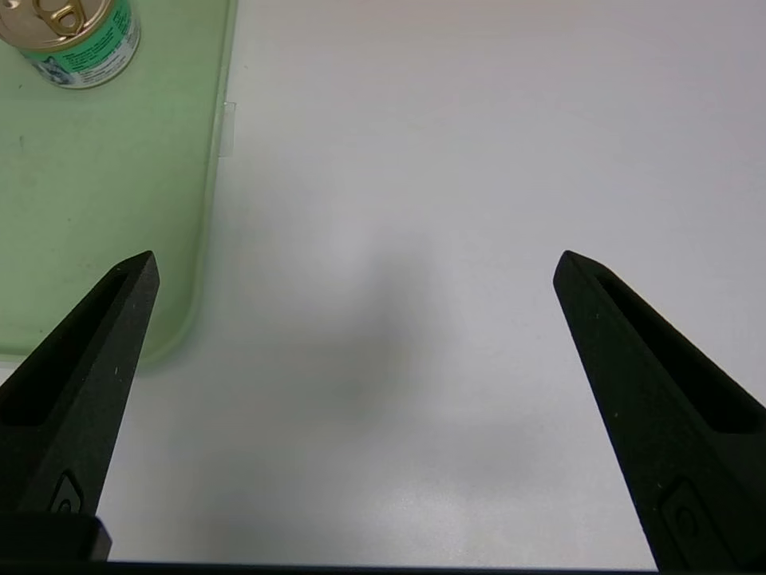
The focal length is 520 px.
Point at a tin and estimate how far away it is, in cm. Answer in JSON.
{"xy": [73, 37], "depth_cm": 24.3}
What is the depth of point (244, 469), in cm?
22.6
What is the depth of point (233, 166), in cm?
26.5
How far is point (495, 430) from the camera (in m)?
0.226
